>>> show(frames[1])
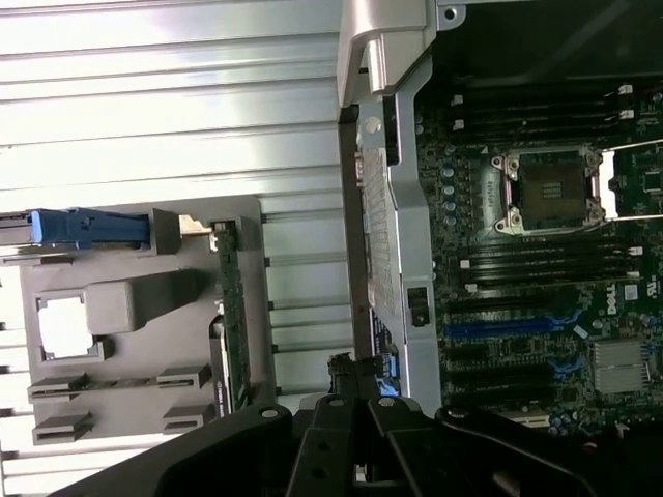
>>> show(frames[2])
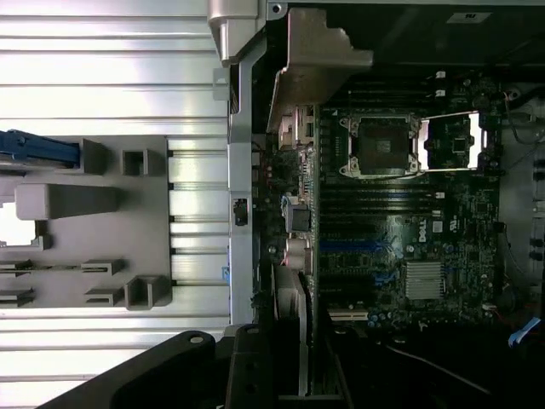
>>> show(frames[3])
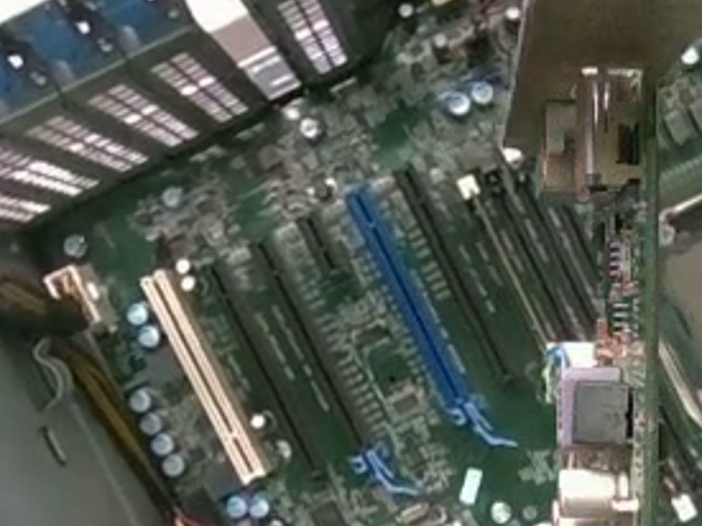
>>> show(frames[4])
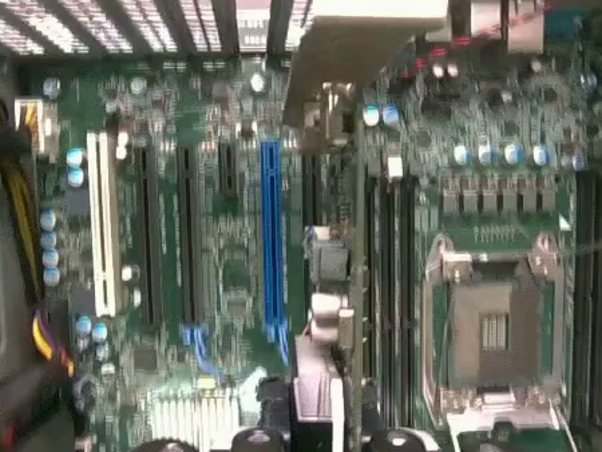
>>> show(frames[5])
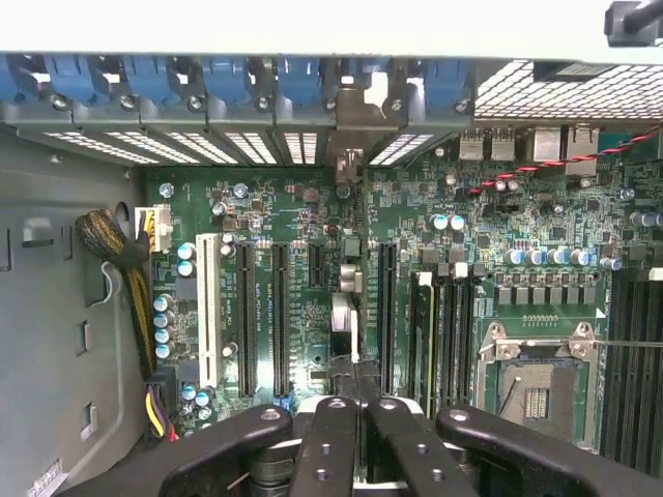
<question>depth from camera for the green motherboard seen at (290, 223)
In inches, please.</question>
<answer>9.2 in.</answer>
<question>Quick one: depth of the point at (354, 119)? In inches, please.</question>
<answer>5.0 in.</answer>
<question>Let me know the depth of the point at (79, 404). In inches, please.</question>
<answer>6.9 in.</answer>
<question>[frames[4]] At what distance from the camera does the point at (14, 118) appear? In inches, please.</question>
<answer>9.6 in.</answer>
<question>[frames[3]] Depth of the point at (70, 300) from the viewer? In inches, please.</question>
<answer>14.4 in.</answer>
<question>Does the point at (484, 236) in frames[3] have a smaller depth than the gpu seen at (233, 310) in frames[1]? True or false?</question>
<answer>False.</answer>
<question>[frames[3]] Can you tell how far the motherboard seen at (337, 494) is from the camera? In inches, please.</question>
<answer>15.3 in.</answer>
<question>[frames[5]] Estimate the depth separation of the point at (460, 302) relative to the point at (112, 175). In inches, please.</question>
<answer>1.5 in.</answer>
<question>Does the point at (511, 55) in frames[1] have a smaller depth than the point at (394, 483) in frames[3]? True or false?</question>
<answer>True.</answer>
